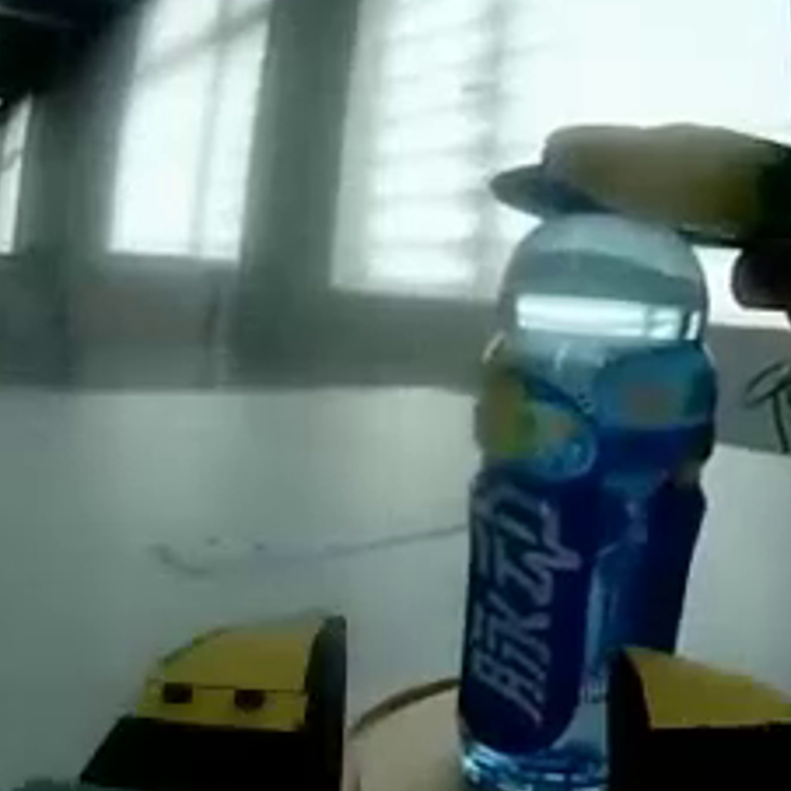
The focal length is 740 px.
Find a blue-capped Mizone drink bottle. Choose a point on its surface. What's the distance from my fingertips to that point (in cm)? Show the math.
Where the fingertips would meet: at (478, 597), depth ≈ 12.4 cm
Blue-capped Mizone drink bottle: at (593, 418), depth ≈ 18.8 cm
Forward = object depth - fingertip depth = 18.8 - 12.4 = 6.4 cm
Right of the fingertips ≈ 2.8 cm
Down from the fingertips ≈ -2.3 cm
Total distance = √(forward² + right² + down²) = √(6.4² + 2.8² + (-2.3)²) = 7.4 cm
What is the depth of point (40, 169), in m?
4.819
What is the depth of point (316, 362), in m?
2.470
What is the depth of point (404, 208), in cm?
220.7
